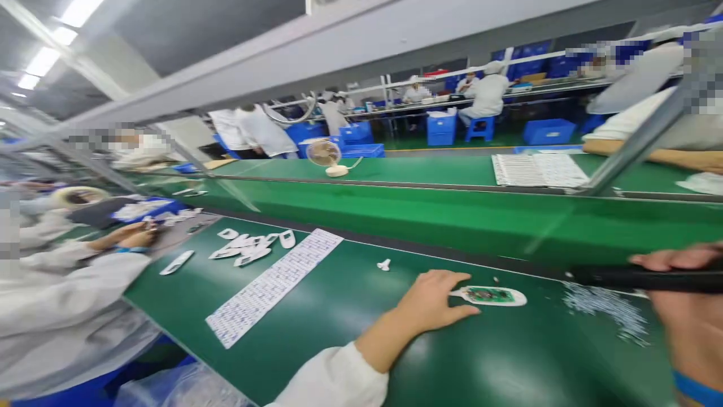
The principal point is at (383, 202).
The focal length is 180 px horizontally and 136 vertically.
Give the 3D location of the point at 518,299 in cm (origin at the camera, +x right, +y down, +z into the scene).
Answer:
(23.7, 22.5, 30.8)

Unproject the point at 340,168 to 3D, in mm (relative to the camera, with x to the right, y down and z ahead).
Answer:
(-230, -232, 921)

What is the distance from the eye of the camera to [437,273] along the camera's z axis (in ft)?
1.094

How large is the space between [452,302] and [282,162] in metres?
1.950

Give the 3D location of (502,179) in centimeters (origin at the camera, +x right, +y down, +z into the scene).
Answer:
(43.3, -11.1, 63.9)

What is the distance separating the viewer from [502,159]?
77.8 centimetres

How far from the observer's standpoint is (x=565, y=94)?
99.53 inches

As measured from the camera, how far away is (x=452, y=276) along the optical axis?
32.0cm

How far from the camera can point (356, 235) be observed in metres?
0.629

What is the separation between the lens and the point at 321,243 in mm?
512

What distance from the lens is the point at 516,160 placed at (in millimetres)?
754

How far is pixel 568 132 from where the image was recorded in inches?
96.28

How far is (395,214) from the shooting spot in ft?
2.102
